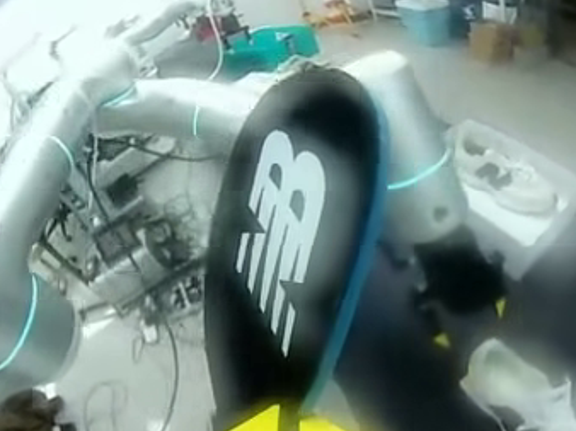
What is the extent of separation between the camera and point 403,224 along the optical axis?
13.97 inches

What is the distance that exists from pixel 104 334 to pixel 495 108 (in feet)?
10.34

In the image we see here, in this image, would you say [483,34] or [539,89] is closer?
[539,89]

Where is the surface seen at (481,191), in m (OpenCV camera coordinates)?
(0.470, -0.074, 0.793)

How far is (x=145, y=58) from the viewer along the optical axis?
3766 mm

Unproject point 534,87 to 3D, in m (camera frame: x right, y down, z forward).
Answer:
(2.033, -1.181, 2.386)

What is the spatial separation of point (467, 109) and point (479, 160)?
1.97m

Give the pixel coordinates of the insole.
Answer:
(290, 229)

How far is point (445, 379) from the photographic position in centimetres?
53.4

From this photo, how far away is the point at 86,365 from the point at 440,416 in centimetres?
212.6

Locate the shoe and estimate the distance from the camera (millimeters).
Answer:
[532,413], 368 millimeters

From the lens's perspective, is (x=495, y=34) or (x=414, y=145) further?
(x=495, y=34)

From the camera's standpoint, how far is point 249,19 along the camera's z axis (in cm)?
406.0

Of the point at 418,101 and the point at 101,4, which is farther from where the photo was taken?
the point at 101,4

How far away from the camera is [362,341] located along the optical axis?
0.64m

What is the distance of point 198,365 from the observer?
62.83 inches

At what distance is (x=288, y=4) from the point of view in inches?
164.68

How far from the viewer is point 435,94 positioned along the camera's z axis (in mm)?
2657

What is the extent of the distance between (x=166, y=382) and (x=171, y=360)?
4.91 inches
